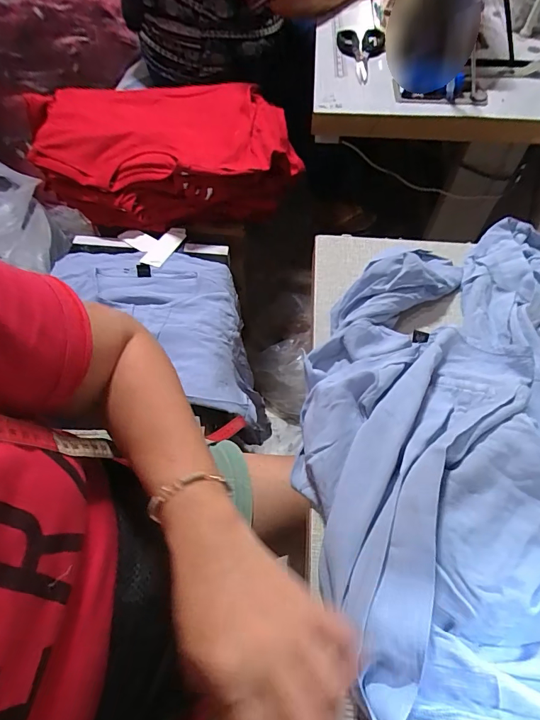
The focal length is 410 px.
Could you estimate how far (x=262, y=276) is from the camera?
4.768ft

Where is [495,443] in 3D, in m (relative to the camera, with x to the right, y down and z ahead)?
(0.159, 0.059, 0.290)

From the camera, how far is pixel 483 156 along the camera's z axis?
81.0 cm

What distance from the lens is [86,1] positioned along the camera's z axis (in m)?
1.01

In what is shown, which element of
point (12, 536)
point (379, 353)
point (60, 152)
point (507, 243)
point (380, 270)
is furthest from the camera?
point (60, 152)

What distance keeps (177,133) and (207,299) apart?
0.39m

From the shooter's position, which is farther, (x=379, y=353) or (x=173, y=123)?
(x=173, y=123)

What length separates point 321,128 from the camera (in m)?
0.68

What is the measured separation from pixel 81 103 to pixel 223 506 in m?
0.94

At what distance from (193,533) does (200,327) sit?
51.1cm

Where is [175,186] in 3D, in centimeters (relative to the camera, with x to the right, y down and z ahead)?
(-18.9, -34.7, 82.0)

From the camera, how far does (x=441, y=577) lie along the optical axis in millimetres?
271

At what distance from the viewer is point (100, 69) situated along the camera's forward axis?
112.7 cm

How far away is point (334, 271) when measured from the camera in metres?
0.47

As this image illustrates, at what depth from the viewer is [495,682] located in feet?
0.81

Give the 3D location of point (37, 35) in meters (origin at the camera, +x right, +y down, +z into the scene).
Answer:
(-0.596, -0.834, 1.051)

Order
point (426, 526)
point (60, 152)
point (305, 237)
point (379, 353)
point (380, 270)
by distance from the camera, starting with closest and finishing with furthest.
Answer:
point (426, 526), point (379, 353), point (380, 270), point (60, 152), point (305, 237)

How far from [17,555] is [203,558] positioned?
107mm

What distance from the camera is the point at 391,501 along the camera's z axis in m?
0.29

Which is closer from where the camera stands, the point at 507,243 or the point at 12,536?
the point at 12,536

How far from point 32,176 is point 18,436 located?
1332 mm

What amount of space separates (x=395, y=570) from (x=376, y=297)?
9.49 inches
